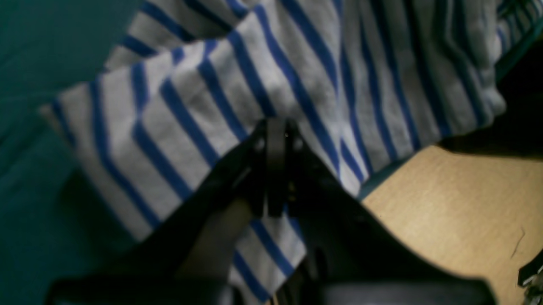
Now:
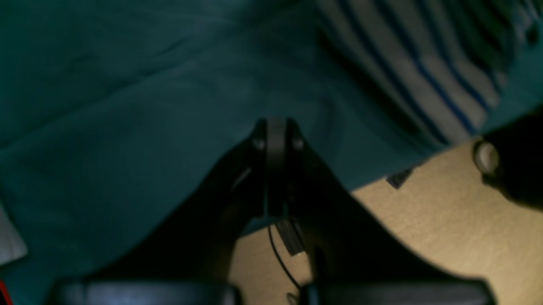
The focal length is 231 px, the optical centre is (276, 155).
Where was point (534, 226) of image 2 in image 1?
[471, 165]
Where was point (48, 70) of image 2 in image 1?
out of view
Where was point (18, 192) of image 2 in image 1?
out of view
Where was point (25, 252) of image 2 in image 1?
out of view
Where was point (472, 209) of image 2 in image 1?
[419, 165]
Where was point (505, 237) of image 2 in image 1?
[450, 181]
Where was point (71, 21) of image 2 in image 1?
out of view
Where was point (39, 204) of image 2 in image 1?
out of view
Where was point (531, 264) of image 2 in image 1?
[476, 198]
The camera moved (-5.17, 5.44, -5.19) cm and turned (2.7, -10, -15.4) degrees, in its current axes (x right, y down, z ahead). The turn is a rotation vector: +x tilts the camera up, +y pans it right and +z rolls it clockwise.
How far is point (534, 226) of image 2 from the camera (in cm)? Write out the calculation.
Match in image 1: (471, 165)
Lens distortion: too large to triangulate
Depth by eye ≈ 90.8 cm
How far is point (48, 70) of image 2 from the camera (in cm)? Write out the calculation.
Match in image 1: out of view, so can't triangulate
Depth by eye ≈ 21.5 cm
